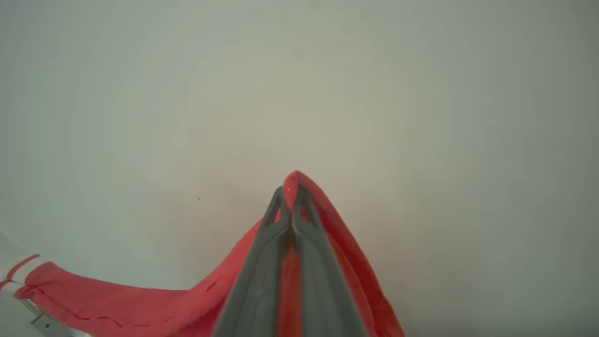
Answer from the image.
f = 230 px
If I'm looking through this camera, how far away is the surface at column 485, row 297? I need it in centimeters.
29.4 centimeters.
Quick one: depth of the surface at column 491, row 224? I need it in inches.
10.0 inches.
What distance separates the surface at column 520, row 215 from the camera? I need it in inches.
9.4 inches.
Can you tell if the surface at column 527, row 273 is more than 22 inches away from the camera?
No.
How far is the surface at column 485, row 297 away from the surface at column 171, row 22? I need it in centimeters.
59.5 centimeters.
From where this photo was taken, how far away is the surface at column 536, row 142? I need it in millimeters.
206 millimeters.
